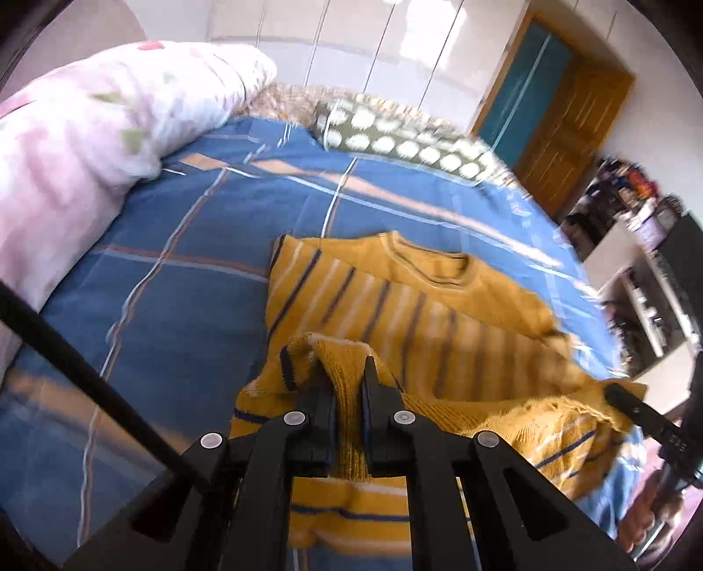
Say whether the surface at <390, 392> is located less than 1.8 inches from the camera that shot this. no
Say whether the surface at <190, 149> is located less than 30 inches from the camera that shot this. yes
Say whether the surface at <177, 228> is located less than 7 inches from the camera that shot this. no
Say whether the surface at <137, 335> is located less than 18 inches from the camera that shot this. yes
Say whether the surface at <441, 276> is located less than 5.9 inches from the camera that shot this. no
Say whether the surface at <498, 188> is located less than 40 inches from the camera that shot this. yes
